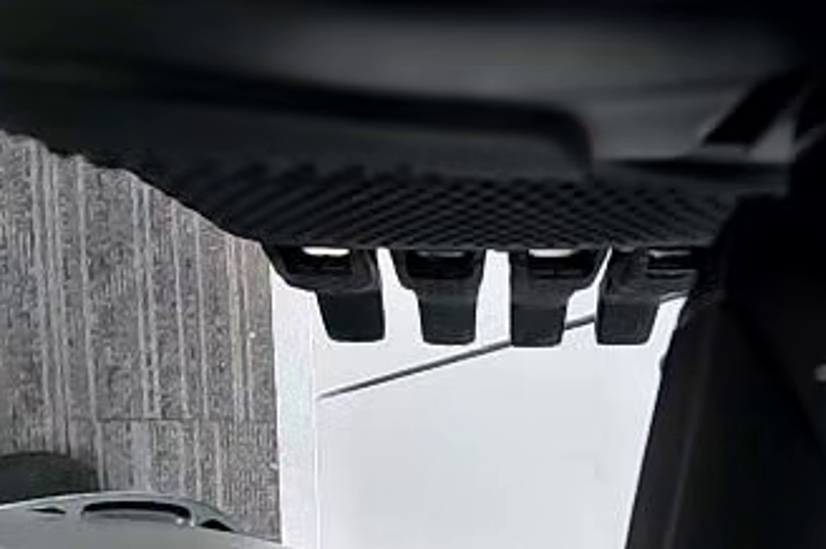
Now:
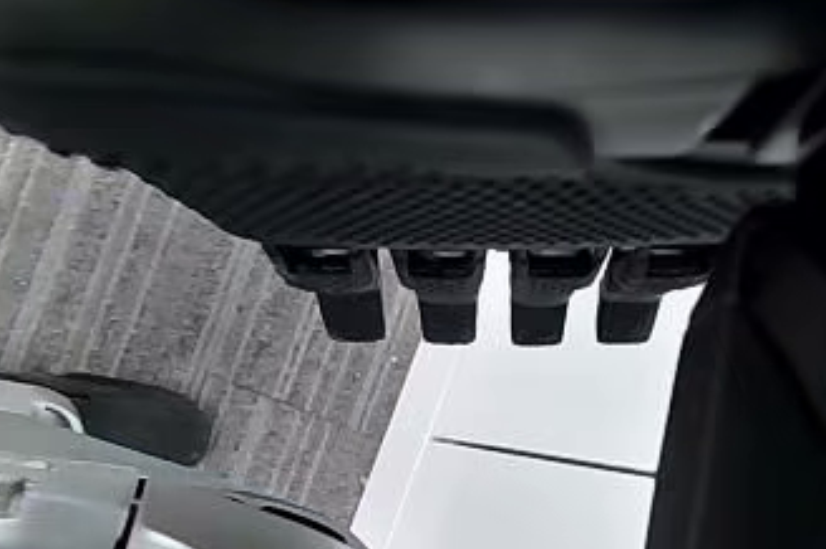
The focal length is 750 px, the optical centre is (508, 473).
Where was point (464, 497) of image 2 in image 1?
[363, 438]
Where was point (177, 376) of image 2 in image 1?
[37, 430]
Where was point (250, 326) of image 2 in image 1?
[92, 356]
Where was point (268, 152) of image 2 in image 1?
on the gripper
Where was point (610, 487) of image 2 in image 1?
[480, 368]
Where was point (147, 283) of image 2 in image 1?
out of view
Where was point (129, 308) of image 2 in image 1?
out of view
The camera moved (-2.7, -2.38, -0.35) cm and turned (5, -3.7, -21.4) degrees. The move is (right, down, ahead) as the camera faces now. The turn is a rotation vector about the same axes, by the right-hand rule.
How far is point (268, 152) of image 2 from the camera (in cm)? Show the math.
In image 1: it moves with the camera, so can't triangulate
Depth by eye ≈ 6.0 cm
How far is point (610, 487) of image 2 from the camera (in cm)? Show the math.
In image 1: (480, 368)
Lens distortion: small
Corrected for the turn = (480, 368) rotated by (-5, 3.7, 21.4) degrees = (555, 439)
Parallax in x = 555 − 610 = -55 px
Pixels from centre = 555 − 508 = 47 px
Depth = (focal length × move right − pixels from centre × move ahead) ÷ parallax = (750 × (-2.7) − 47 × (-0.35)) ÷ (-55) = (-2025 − (-16.45)) ÷ (-55) = -2008.55 ÷ (-55) = 36.5 cm
